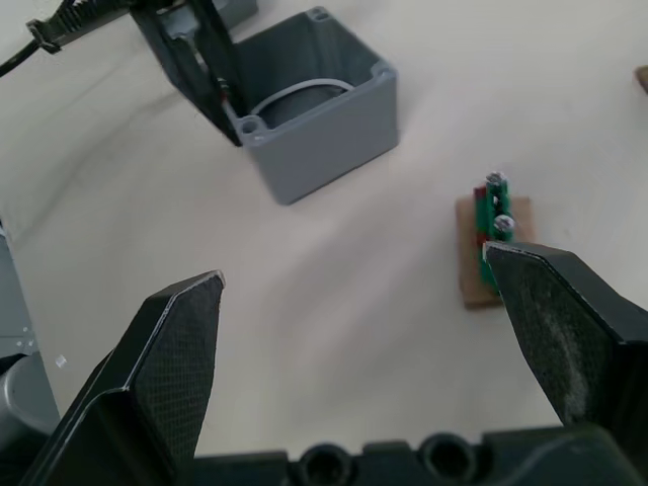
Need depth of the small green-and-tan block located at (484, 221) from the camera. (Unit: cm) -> Around 15.5 cm.
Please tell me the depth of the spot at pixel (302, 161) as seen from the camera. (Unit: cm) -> Around 17.5 cm.
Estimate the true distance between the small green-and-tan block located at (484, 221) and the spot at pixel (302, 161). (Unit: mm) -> Around 80 mm.
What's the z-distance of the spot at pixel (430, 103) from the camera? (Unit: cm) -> Around 20.2 cm.
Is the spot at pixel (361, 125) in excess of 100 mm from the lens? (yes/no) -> Yes.
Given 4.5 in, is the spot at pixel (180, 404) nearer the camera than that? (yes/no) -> Yes.
